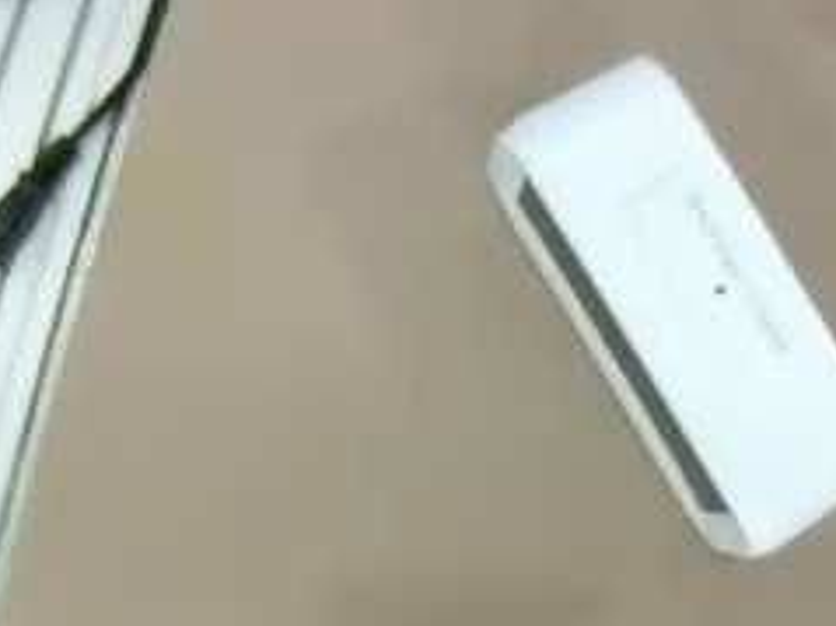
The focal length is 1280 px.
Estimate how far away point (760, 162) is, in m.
0.40
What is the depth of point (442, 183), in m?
0.40
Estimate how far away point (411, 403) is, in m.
0.40
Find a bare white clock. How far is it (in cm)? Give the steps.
Pixel: (694, 354)
Edges: (560, 95), (817, 520)
Size in pixels = √((817 − 560)² + (520 − 95)²) = 497 px
Physical size ≈ 13.2 cm
Depth = focal length × physical size ÷ size in pixels = 1280 × 13.2 ÷ 497 = 34.0 cm
